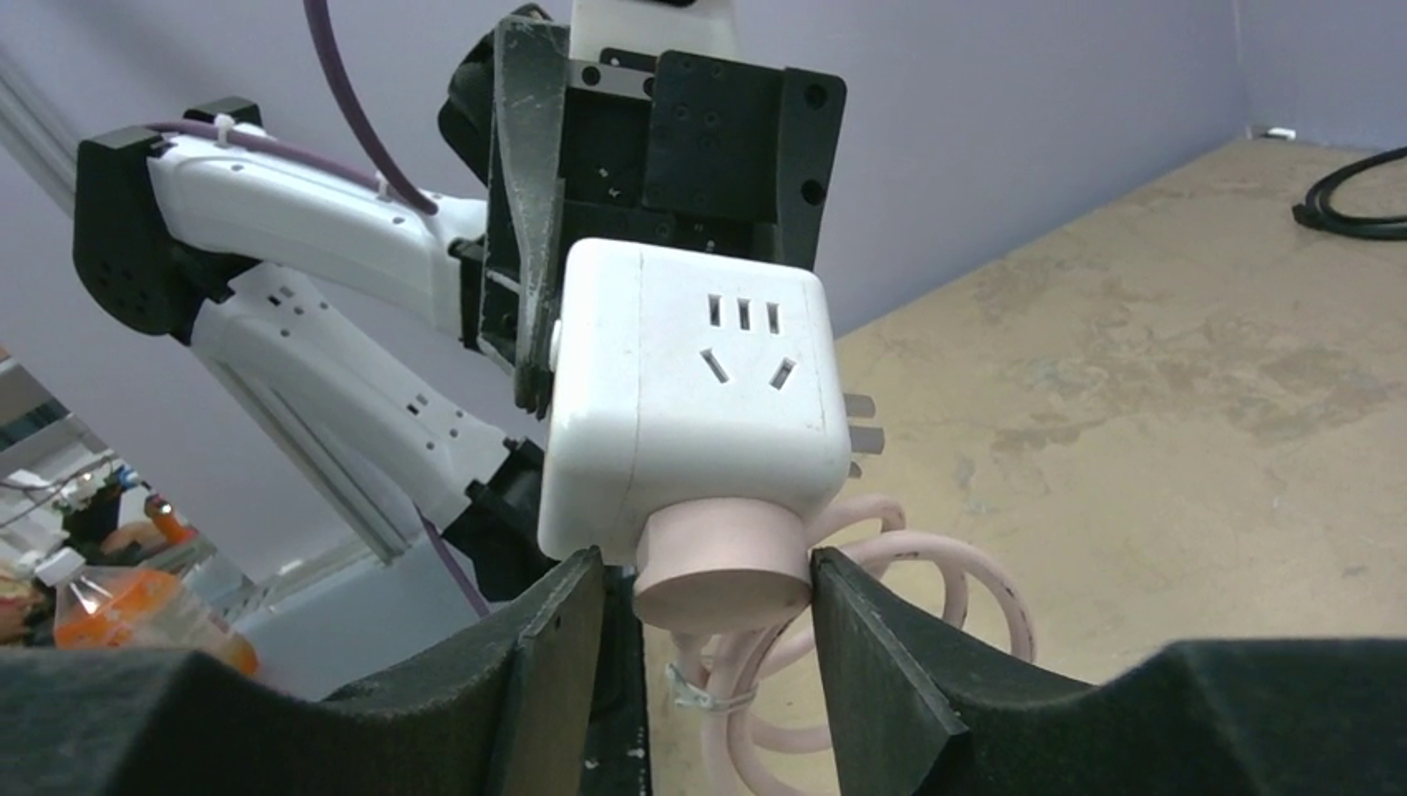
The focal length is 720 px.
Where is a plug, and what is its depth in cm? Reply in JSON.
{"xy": [696, 422], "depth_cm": 12.9}
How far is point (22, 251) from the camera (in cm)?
74.8
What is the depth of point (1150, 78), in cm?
71.9
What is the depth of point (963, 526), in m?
0.47
